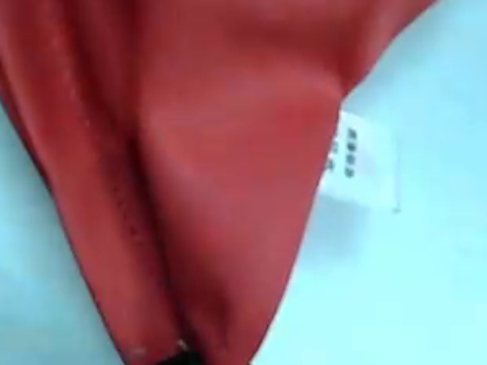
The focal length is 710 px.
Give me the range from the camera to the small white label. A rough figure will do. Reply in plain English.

In camera coordinates, the small white label has a depth of 13 centimeters.

